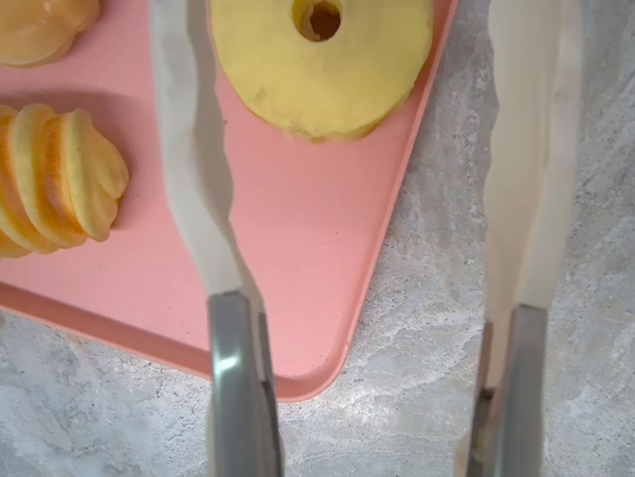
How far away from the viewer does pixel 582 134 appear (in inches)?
8.03

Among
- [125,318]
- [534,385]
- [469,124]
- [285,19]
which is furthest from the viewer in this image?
[125,318]

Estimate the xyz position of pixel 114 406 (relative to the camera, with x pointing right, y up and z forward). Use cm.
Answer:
(-11.7, -9.3, 25.0)

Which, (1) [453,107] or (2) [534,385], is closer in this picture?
(2) [534,385]

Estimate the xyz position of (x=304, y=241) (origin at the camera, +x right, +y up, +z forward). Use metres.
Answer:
(-0.006, -0.003, 0.225)

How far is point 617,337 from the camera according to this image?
205mm

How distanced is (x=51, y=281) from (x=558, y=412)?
294 mm

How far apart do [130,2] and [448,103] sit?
165 millimetres

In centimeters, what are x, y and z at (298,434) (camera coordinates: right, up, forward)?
(-1.0, -10.8, 23.4)

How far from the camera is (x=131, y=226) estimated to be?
0.784 feet

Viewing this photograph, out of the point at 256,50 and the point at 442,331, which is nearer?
the point at 256,50

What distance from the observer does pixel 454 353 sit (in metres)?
0.219

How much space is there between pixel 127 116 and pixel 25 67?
0.148 ft

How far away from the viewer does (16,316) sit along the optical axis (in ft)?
0.782

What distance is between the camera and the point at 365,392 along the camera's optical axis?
0.227 m

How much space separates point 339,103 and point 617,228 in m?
0.162

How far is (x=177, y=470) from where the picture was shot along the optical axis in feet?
0.809

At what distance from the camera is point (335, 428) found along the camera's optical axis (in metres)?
0.231

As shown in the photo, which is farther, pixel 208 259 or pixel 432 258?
pixel 432 258

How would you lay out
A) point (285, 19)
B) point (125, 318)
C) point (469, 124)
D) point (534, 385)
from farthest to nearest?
1. point (125, 318)
2. point (469, 124)
3. point (285, 19)
4. point (534, 385)

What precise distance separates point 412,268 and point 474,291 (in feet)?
0.121

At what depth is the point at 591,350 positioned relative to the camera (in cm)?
20.7
